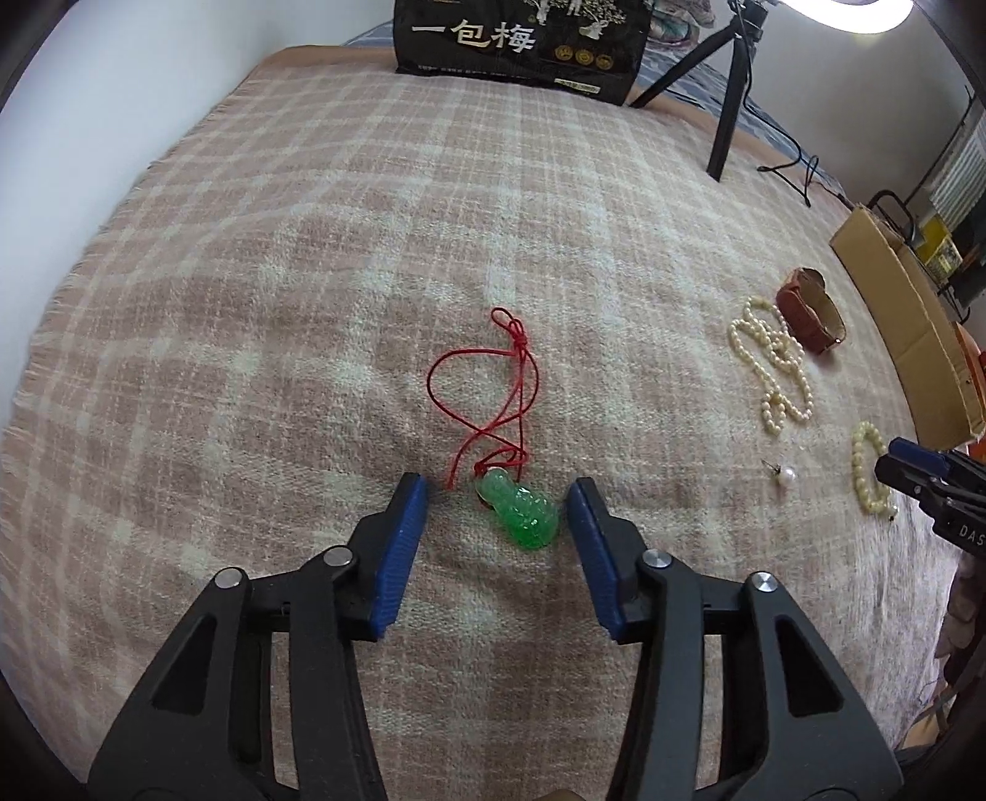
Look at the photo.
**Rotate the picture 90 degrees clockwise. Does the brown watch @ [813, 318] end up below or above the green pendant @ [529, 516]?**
below

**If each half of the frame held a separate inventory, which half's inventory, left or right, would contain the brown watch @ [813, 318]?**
right

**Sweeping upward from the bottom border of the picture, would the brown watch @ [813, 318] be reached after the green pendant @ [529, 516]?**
yes

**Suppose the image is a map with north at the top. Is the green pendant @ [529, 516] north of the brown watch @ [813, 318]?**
no

